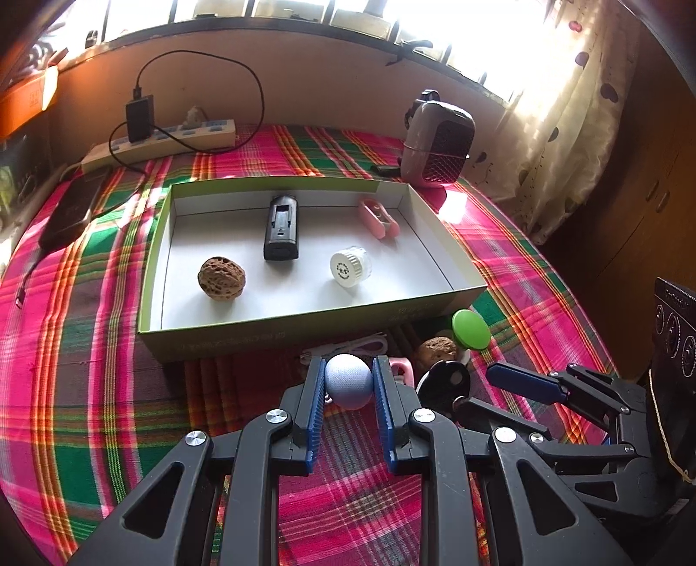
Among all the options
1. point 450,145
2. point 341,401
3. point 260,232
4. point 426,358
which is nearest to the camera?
point 341,401

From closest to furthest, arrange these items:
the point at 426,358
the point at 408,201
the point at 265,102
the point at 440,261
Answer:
the point at 426,358 < the point at 440,261 < the point at 408,201 < the point at 265,102

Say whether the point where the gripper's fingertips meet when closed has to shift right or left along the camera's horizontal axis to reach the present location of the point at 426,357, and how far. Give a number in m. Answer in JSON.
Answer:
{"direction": "right", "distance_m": 0.047}

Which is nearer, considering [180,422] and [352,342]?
[180,422]

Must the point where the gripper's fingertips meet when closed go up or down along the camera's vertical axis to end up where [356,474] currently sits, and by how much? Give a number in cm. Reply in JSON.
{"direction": "down", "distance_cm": 6.2}

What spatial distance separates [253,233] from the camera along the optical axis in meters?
0.212

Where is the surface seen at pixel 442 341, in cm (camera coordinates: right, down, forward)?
(5.9, 2.9, 15.9)

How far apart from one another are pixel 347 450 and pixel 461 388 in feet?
0.257

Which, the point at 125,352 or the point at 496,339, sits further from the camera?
the point at 496,339

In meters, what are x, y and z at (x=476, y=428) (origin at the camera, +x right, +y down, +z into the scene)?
(0.069, 0.071, 0.120)

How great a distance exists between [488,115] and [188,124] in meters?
0.704

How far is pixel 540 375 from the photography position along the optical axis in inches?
5.27

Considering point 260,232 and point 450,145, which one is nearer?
point 260,232

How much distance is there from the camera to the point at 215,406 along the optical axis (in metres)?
0.126

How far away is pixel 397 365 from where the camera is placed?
0.149 m

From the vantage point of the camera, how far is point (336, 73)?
375 millimetres

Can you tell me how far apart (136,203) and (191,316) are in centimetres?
17.3

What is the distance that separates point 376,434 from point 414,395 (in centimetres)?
6.6

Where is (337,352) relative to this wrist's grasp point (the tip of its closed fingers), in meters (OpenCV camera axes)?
(-0.006, -0.001, 0.027)

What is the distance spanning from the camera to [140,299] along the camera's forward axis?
0.149 metres

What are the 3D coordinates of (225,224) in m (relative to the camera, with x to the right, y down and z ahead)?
(-0.106, -0.061, 0.210)

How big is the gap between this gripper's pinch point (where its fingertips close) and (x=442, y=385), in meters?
0.058

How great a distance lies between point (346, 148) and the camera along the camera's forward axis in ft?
1.331

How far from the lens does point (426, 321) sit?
201 mm

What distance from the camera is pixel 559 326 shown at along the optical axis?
0.254m

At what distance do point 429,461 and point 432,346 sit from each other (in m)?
0.101

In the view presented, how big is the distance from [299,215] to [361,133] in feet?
1.216
